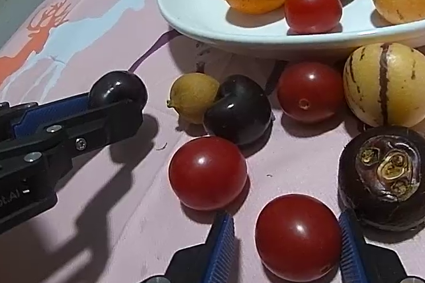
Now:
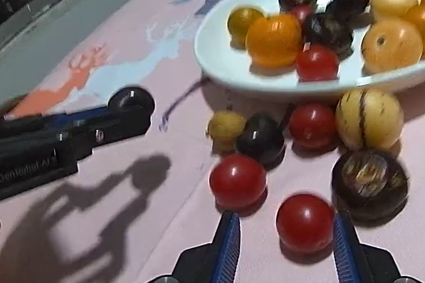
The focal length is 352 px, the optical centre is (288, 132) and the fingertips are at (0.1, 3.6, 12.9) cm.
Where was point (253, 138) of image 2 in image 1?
[228, 110]
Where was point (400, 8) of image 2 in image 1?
out of view
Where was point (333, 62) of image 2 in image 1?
[335, 6]
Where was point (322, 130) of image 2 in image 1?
[323, 97]
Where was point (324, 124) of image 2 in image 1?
[326, 90]
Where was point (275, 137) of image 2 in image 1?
[258, 108]
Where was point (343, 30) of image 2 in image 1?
out of view
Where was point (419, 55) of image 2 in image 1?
out of view
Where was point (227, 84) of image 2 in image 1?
[198, 36]
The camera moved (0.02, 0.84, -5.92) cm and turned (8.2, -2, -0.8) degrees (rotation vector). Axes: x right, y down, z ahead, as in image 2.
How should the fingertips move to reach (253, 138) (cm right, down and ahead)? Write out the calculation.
In image 1: (228, 110)
Lens distortion: small
Without the rotation = (228, 110) rotated by (-8.2, 2, 0.8) degrees = (240, 160)
Disparity in y = 160 - 138 = 22 px
Pixels from centre = 160 - 132 = 28 px
Depth = (focal length · move down - pixels from centre · move ahead) / disparity = (352 · 0.84 - 28 · (-5.92)) / 22 = (295.68 - (-165.76)) / 22 = 461.44 / 22 = 21.0 cm
Right of the camera = (x - centre x) · depth / focal length = (253 - 288) · 21.0 / 352 = -2.1 cm
Down from the camera = (y - centre y) · depth / focal length = (138 - 132) · 21.0 / 352 = 0.4 cm
From the fingertips = (right, down, depth) - fingertips = (-2.1, 0.4, 21.0) - (0.1, 3.6, 12.9) = (-2.2, -3.2, 8.1) cm
Between the fingers? no
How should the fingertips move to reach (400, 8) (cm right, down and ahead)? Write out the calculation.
In image 1: out of view, so can't triangulate
Depth by eye ≈ 26.6 cm
Right of the camera ≈ 9.3 cm
Down from the camera ≈ -10.2 cm
From the fingertips = (right, down, depth) - fingertips = (9.3, -10.2, 26.6) - (0.1, 3.6, 12.9) = (9.2, -13.8, 13.7) cm
Between the fingers? no
